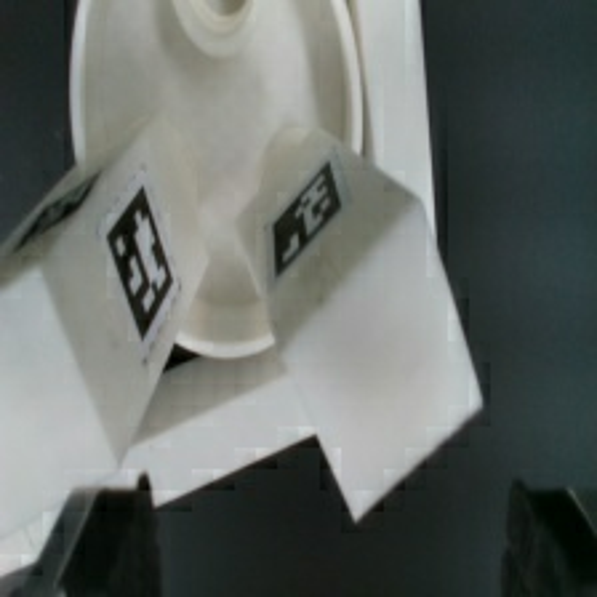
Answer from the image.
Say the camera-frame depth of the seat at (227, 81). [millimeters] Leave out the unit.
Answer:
166
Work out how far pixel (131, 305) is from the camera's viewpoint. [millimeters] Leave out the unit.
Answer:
121
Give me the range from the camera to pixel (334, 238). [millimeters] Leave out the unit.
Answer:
100
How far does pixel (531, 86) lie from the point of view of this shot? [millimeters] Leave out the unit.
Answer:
184
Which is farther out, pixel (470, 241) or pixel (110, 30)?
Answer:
pixel (470, 241)
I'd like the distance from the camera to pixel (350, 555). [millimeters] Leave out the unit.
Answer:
243
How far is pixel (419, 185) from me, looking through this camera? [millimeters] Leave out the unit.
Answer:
159
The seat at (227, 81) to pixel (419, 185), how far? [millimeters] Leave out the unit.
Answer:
78
